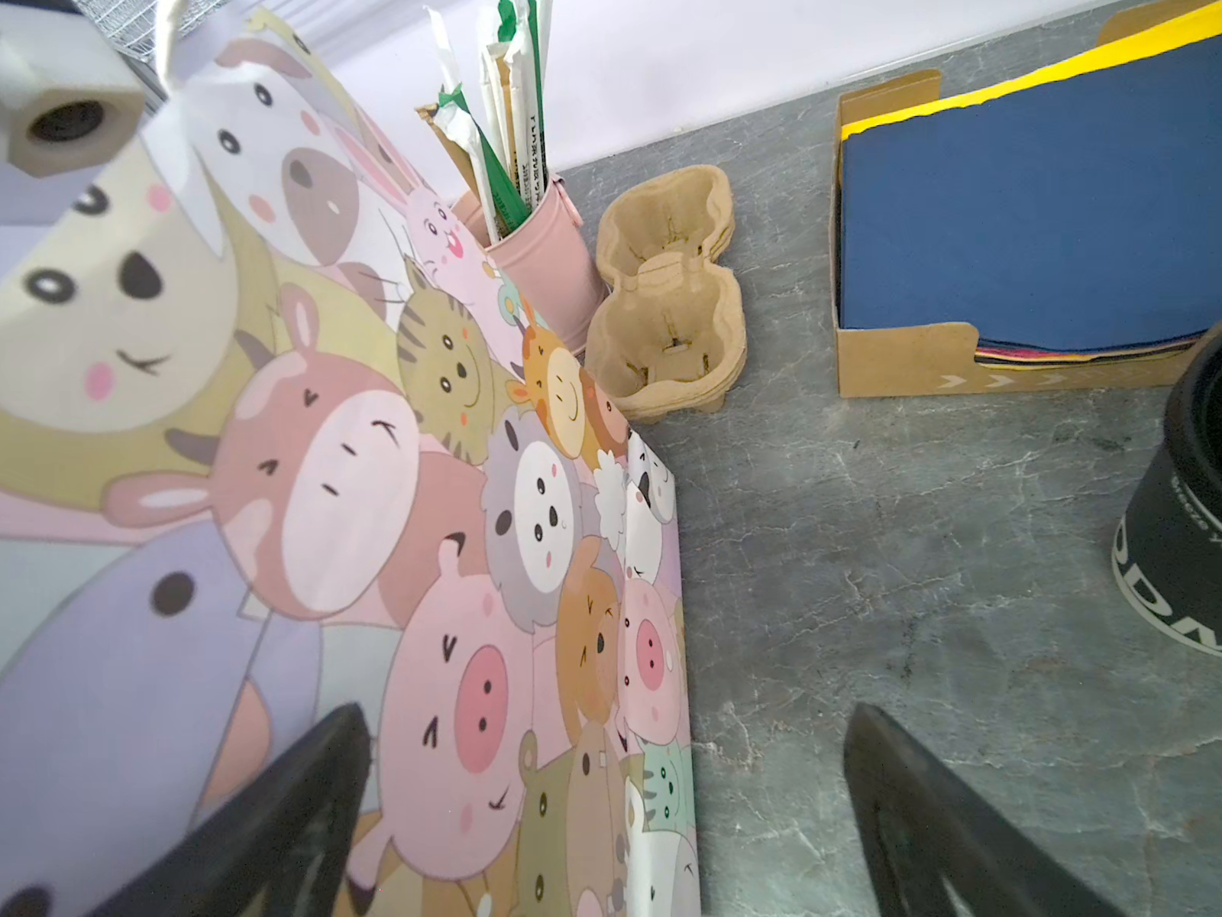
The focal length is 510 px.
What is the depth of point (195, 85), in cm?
9.3
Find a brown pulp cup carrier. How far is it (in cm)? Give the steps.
Location: (665, 338)
Edge pixels: (606, 299), (738, 286)
Apparent span = √((738 - 606)² + (299 - 286)²) = 133 px
True span ≈ 9.3 cm
Depth = focal length × true span / apparent span = 510 × 9.3 / 133 = 35.7 cm
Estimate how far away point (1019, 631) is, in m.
0.229
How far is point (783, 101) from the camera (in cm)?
50.4
